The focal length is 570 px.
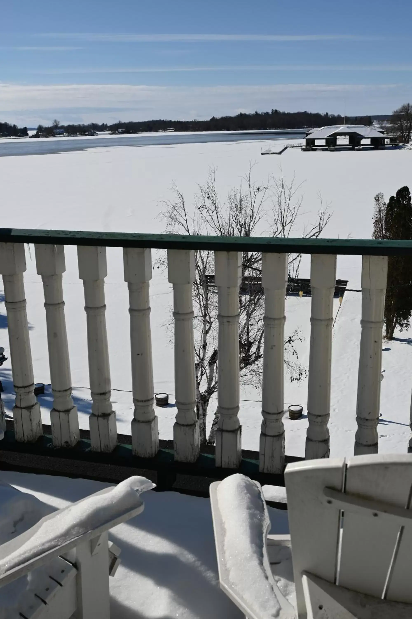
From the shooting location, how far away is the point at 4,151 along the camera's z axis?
77312 mm

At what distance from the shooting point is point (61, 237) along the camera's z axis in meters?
1.76

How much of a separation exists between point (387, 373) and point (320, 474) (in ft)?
51.5

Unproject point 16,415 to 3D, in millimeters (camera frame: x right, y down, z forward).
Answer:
(-675, 377, 2039)

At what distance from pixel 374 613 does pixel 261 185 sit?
34.3m

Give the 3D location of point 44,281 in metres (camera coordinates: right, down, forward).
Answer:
(-0.53, -0.09, 1.87)

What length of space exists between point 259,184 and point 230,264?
125 feet

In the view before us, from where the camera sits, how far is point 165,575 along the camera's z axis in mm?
1517

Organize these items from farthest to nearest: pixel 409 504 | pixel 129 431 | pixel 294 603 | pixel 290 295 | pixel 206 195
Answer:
pixel 206 195
pixel 290 295
pixel 129 431
pixel 294 603
pixel 409 504

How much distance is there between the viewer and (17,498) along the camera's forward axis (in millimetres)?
1621

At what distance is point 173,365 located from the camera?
53.5ft

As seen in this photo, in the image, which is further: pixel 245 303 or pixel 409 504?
pixel 245 303

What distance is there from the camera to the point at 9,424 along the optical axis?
2.20 metres

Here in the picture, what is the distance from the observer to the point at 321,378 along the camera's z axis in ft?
5.57

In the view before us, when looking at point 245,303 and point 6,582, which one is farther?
point 245,303

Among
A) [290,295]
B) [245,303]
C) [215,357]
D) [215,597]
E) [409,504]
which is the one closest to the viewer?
[409,504]

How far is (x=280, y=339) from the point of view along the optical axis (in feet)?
5.60

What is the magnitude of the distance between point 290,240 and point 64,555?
954mm

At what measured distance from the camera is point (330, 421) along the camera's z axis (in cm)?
1236

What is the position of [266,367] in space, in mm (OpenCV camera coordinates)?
(183, 176, 1745)

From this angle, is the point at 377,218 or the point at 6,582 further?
the point at 377,218

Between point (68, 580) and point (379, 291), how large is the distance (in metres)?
1.06

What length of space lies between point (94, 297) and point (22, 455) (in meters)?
0.66
